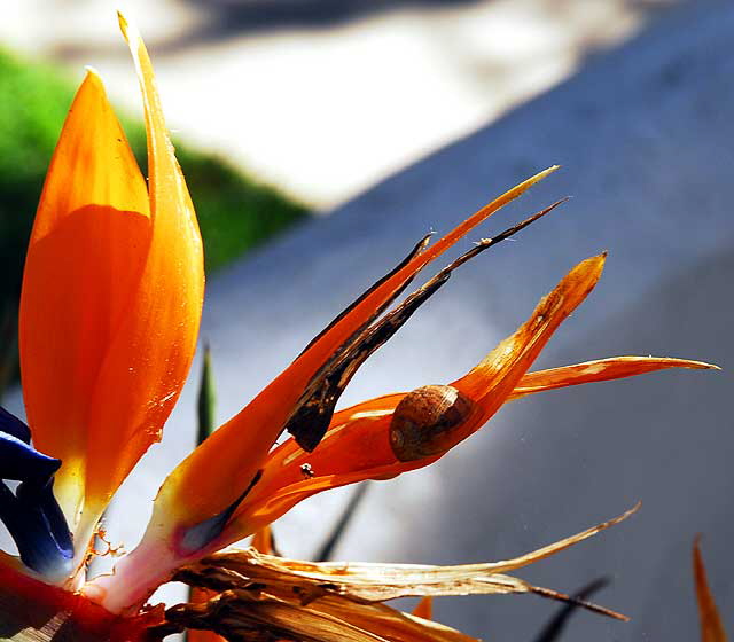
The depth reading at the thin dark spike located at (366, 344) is 38.2 centimetres.
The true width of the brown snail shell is 1.7 centimetres.
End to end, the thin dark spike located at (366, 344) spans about 6.7 centimetres.
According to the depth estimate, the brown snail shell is 37.8 centimetres from the camera.
